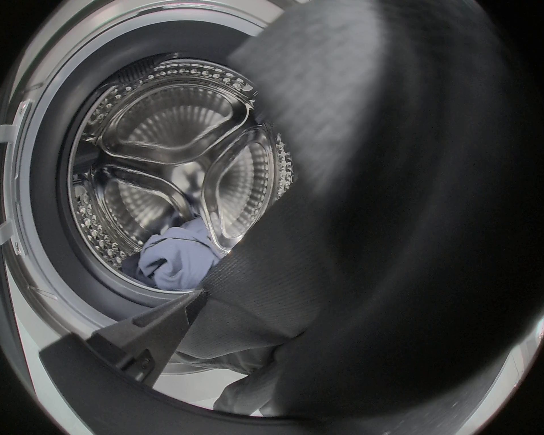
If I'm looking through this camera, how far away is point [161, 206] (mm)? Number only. 334
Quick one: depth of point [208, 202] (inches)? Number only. 14.1
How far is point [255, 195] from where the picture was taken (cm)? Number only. 46.2
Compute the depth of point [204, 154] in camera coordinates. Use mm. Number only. 316
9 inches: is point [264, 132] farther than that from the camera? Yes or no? Yes.
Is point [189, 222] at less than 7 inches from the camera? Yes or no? No.
